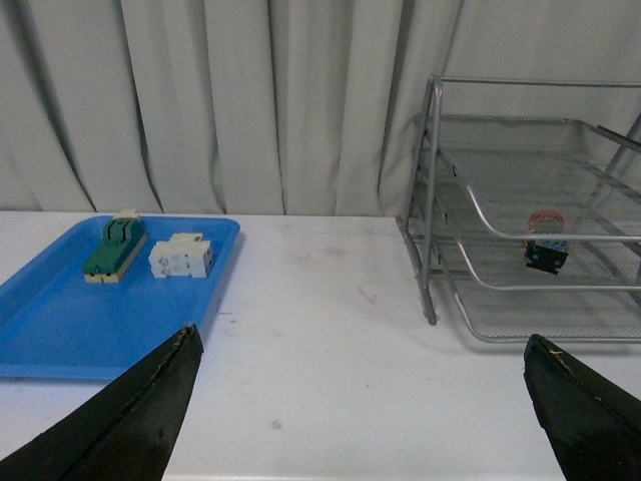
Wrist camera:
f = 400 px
The distance from the camera to the green-and-cream block at pixel (113, 249) is 585 mm.
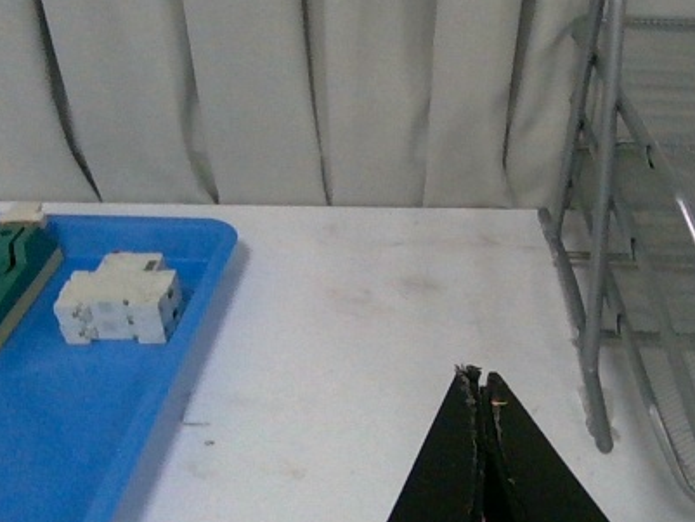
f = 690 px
The distance from the camera to the white block at pixel (116, 299) is 516 mm.
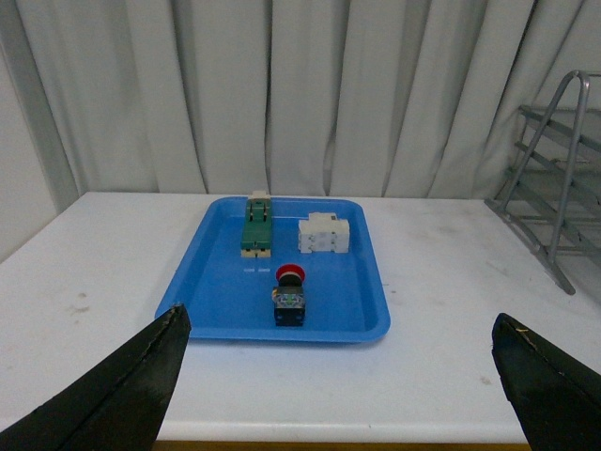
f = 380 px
The distance from the camera to the spot at pixel (406, 381) is 393 mm.
